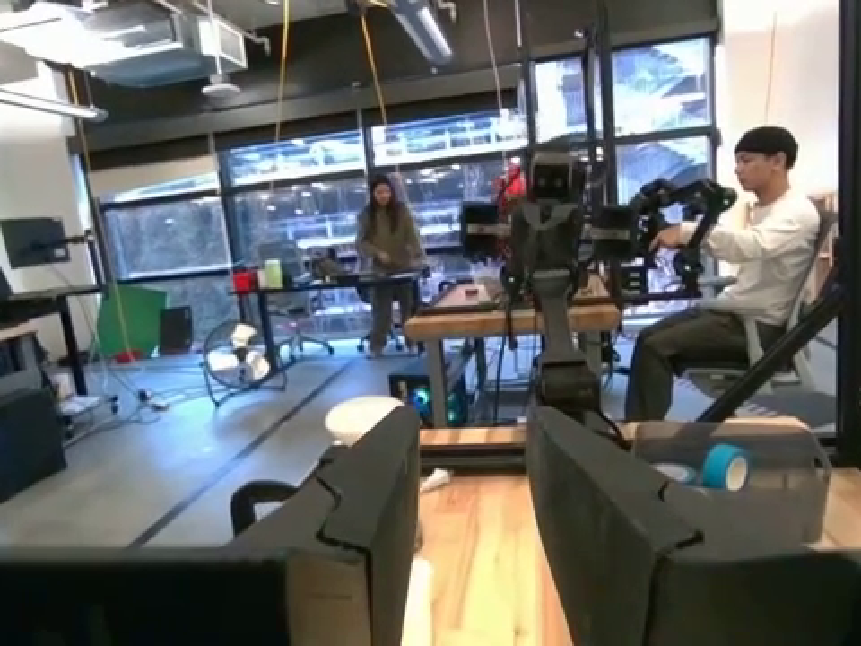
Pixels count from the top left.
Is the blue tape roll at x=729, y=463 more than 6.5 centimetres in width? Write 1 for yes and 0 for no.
0
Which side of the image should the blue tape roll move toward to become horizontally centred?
left
